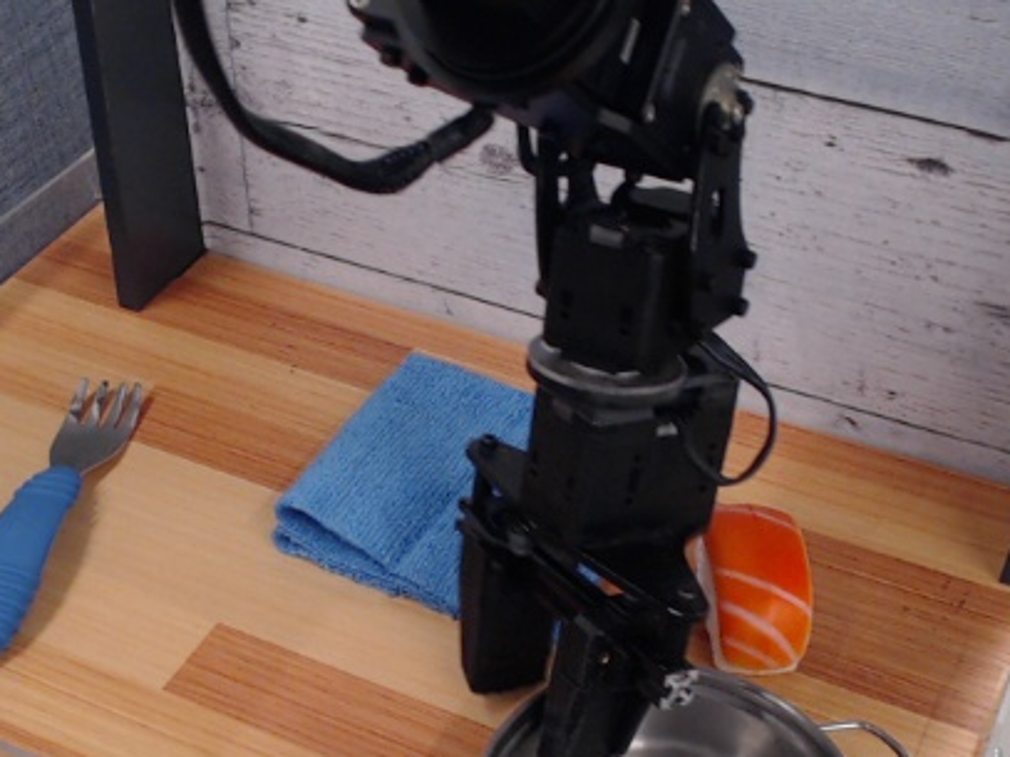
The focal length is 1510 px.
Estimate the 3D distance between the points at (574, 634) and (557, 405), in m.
0.06
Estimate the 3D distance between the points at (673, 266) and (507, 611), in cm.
11.7
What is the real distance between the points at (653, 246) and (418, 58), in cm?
7.3
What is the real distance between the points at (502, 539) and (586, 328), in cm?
7.6
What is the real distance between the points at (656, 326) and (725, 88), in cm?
5.6
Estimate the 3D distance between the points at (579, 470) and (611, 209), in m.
0.06
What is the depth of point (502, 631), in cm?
43.4
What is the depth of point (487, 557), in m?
0.42
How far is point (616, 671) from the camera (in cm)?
38.6
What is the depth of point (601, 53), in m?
0.28
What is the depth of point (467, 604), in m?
0.43
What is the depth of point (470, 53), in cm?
27.7
